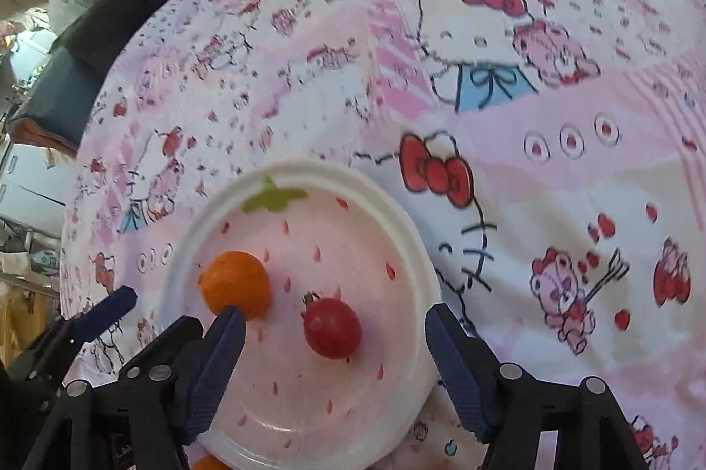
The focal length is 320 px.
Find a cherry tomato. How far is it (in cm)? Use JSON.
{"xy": [332, 327], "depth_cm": 15.1}
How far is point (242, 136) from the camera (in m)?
0.241
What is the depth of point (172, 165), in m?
0.269
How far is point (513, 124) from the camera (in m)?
0.140
